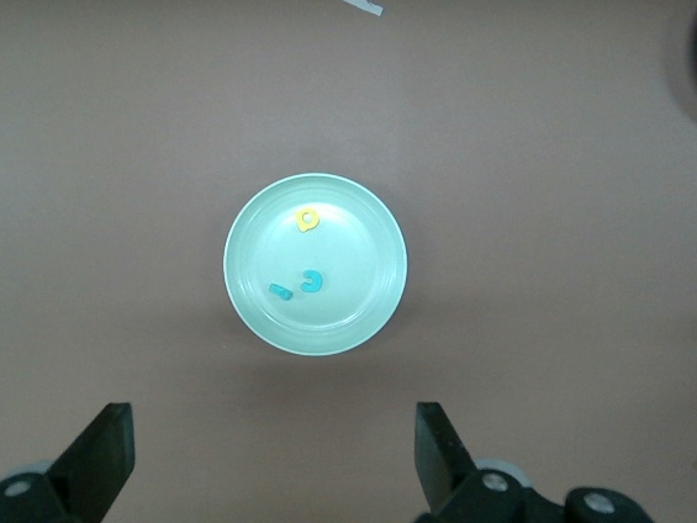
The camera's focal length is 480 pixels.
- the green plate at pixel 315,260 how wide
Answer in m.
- My estimate is 0.197 metres.
